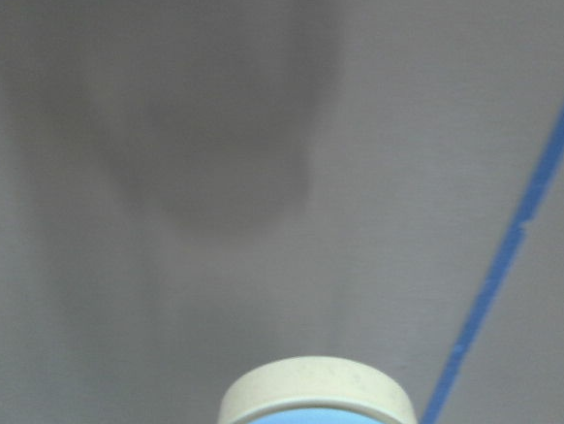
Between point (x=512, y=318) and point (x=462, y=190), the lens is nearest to point (x=462, y=190).
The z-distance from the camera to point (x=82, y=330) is 0.259 metres.
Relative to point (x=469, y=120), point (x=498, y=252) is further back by 0.035 metres.
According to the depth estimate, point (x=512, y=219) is 0.220 metres from the camera.
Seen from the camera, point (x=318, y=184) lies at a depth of 0.209 metres.
